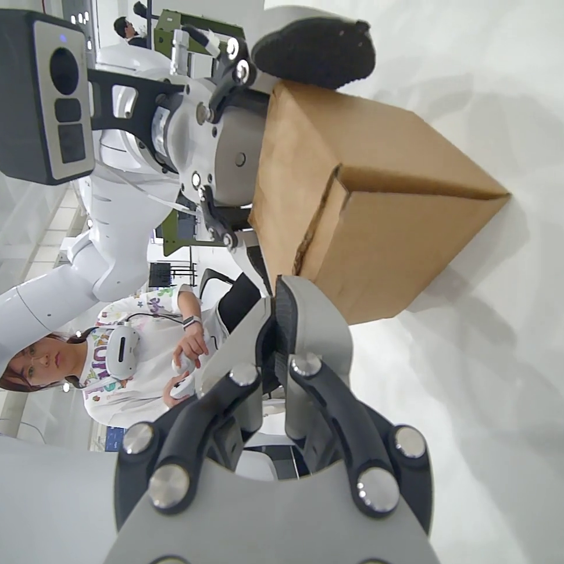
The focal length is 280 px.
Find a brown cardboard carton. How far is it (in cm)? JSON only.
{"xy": [364, 203], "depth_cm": 8.8}
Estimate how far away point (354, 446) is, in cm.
6.4
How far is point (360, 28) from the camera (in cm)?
10.0
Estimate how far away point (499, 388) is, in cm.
11.2
